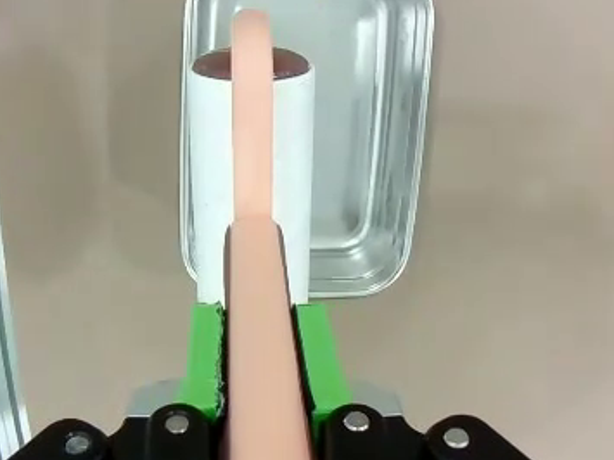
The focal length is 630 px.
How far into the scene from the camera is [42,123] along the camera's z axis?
35.0 centimetres

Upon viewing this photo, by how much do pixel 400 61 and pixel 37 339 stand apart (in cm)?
29.4

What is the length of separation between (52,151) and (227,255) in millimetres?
241

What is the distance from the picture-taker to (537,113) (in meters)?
0.40

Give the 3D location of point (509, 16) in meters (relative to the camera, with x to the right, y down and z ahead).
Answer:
(0.131, -0.134, 0.371)

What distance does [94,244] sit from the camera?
379mm

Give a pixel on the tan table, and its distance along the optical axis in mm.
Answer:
(580, 28), 381 mm

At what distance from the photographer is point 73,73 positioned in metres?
0.34

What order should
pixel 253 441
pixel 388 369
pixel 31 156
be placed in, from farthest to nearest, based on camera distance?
pixel 388 369
pixel 31 156
pixel 253 441

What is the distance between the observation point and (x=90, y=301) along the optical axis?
39.1 centimetres

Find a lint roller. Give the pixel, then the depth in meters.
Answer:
(210, 165), 0.195 meters

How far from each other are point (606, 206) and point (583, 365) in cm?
13.6

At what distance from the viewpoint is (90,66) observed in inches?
13.53

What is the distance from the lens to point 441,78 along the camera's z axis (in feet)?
1.24

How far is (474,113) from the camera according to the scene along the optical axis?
0.39 meters

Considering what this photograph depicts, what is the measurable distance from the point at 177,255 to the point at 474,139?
205mm

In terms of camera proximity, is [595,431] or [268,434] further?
[595,431]

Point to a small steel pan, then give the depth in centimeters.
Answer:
(365, 115), 37.0 centimeters

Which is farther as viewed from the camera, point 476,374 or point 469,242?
point 476,374

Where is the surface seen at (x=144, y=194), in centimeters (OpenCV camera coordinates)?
(-9.9, -2.1, 37.4)
